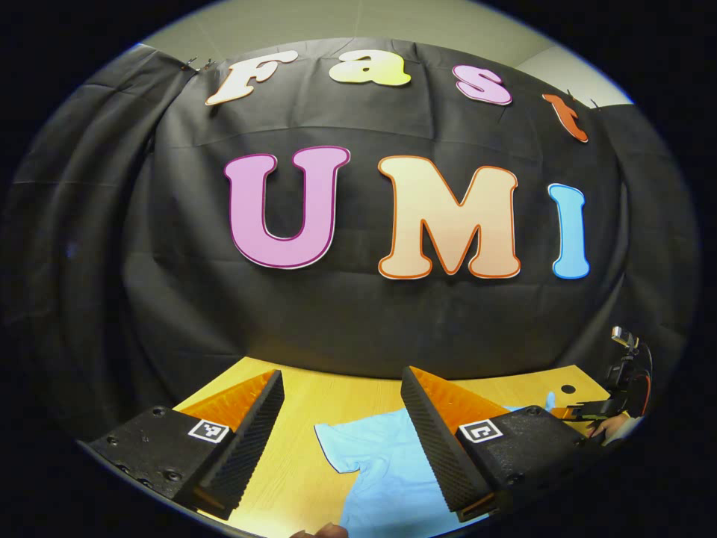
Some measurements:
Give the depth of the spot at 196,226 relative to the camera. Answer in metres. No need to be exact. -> 0.53
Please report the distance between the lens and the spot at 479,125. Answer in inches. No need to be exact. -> 18
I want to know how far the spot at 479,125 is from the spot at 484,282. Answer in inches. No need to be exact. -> 19
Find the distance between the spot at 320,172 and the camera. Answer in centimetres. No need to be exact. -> 47
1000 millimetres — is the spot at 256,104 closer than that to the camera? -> Yes.
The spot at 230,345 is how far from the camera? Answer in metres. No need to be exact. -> 0.59
